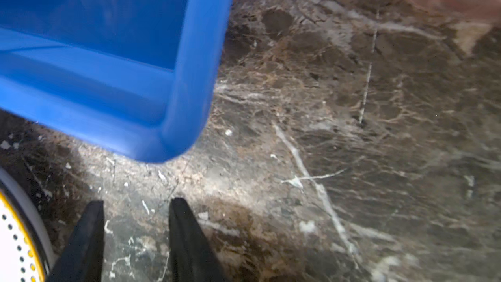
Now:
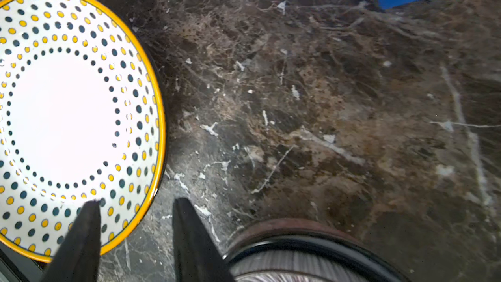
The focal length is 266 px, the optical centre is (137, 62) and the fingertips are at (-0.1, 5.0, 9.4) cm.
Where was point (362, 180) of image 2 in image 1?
[242, 250]
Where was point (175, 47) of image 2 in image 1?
[53, 155]
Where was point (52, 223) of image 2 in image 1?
out of view
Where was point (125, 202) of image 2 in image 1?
out of view
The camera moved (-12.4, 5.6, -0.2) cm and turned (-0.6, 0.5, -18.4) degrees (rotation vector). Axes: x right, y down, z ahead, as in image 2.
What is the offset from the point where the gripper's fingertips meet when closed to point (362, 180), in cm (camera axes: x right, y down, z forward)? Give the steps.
Match in image 1: (242, 250)
Lens distortion: small
Corrected for the turn = (242, 250) rotated by (0.6, -0.5, 18.4) degrees = (175, 268)
Parallax in x = 175 - 362 = -187 px
Pixels from centre = 175 - 137 = 38 px
Depth = (focal length * move right - pixels from centre * move ahead) / parallax = (266 * (-12.4) - 38 * (-0.2)) / (-187) = (-3298.4 - (-7.6)) / (-187) = -3290.8 / (-187) = 17.6 cm
Right of the camera: about 14.9 cm
Down from the camera: about 7.3 cm
Offset = (right, down, depth) - fingertips = (14.9, 7.3, 17.6) - (-0.1, 5.0, 9.4) = (15.0, 2.3, 8.2) cm
If I closed now, would that point be between the fingertips? no
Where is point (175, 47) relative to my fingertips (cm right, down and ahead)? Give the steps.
Match in image 1: (53, 155)
Lens distortion: small
Corrected for the turn = (53, 155) rotated by (0.6, -0.5, 18.4) degrees = (26, 121)
Parallax in x = 26 - 175 = -149 px
Pixels from centre = 26 - 137 = -111 px
Depth = (focal length * move right - pixels from centre * move ahead) / parallax = (266 * (-12.4) - (-111) * (-0.2)) / (-149) = (-3298.4 - 22.2) / (-149) = -3320.6 / (-149) = 22.3 cm
Right of the camera = (x - centre x) * depth / focal length = (175 - 137) * 22.3 / 266 = 3.2 cm
Down from the camera = (y - centre y) * depth / focal length = (47 - 62) * 22.3 / 266 = -1.3 cm
Offset = (right, down, depth) - fingertips = (3.2, -1.3, 22.3) - (-0.1, 5.0, 9.4) = (3.3, -6.3, 12.9) cm
If I closed now, would that point be between the fingertips? no
